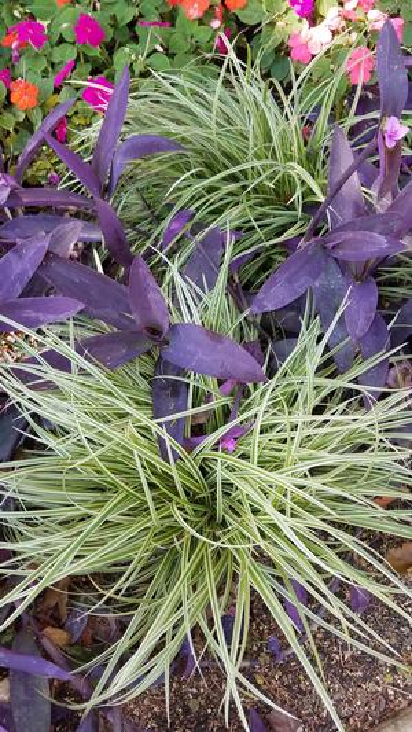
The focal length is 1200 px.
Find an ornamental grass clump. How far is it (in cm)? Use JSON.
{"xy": [230, 153], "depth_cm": 152.7}
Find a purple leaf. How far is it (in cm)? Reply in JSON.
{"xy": [111, 128], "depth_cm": 133.5}
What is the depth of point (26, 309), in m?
1.255
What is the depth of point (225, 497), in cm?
128.4
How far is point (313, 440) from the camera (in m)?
1.293
